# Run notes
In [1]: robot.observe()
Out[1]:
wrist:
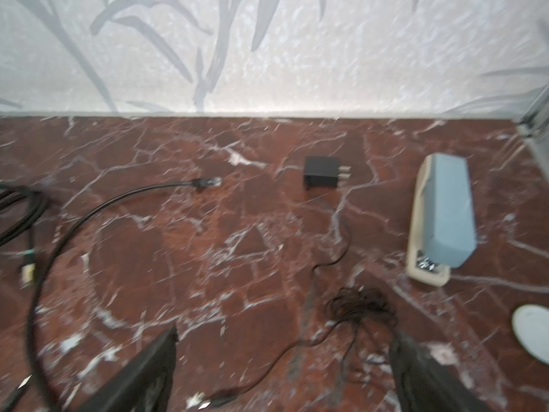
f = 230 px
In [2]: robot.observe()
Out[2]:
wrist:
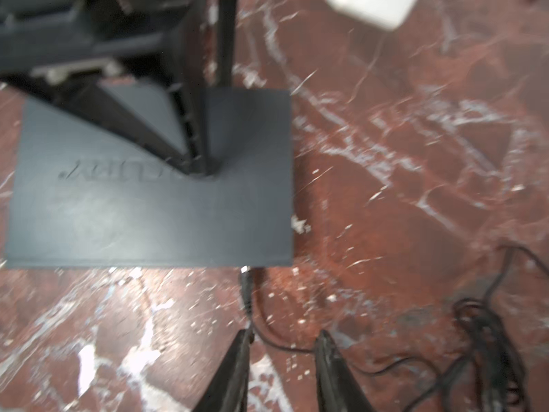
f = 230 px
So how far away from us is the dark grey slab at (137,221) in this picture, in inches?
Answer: 5.2 inches
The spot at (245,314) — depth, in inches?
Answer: 6.0 inches
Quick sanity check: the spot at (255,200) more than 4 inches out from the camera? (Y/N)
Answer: Y
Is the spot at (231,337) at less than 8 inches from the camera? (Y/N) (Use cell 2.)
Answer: Y
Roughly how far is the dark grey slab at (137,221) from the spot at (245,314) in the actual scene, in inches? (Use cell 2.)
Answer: 3.4 inches
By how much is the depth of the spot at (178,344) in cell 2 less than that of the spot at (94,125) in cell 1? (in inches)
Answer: 13.0 inches
